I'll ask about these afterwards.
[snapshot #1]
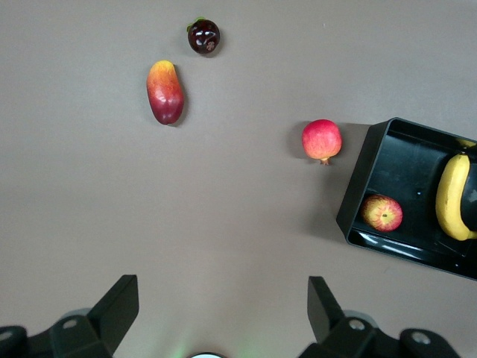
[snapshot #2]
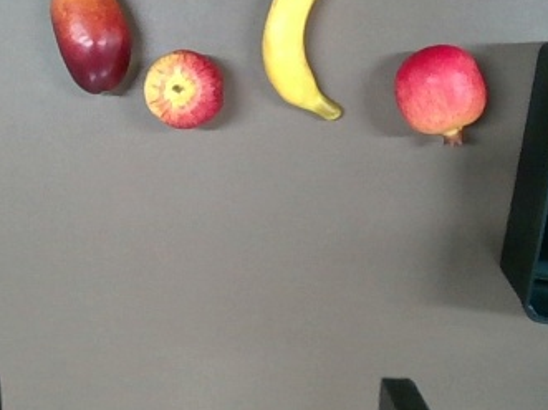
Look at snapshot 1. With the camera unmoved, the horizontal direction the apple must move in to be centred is left.
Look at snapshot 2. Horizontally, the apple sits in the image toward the left.
